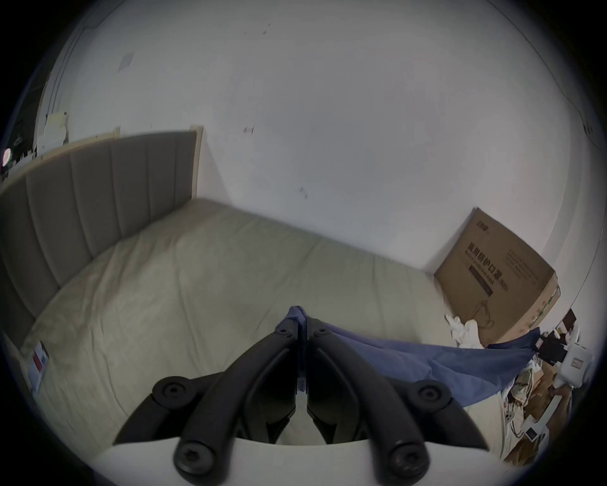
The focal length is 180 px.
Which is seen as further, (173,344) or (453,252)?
(453,252)

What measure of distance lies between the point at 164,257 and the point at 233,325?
1.053ft

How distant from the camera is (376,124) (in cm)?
62.3

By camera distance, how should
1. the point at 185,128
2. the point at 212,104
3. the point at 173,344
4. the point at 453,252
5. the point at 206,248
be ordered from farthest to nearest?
the point at 453,252 → the point at 185,128 → the point at 212,104 → the point at 206,248 → the point at 173,344

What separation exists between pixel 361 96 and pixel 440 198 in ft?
2.04

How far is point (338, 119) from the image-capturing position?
0.64 metres

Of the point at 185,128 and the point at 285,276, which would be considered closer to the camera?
the point at 285,276

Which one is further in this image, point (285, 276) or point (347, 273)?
point (347, 273)

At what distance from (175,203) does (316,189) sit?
686 mm

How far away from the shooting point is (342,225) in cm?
88.0

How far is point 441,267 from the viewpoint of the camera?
89.2 centimetres

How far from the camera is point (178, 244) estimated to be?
0.52m

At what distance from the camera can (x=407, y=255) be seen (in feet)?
2.99

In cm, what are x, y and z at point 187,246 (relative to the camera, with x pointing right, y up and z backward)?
(-39.4, -0.8, -53.0)

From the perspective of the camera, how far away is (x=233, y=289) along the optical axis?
0.45 metres

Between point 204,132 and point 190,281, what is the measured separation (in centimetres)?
75.8

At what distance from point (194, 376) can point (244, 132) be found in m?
0.91

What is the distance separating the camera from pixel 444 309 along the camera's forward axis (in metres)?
0.65

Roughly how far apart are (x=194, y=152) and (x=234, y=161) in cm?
22.7

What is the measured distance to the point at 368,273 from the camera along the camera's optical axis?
0.72 metres

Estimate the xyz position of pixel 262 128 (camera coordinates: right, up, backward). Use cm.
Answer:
(-18.4, 52.0, -69.4)

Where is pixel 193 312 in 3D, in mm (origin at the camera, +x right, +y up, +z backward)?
(-258, -161, -353)

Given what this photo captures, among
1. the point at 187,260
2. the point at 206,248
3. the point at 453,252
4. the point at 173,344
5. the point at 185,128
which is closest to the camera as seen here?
the point at 173,344
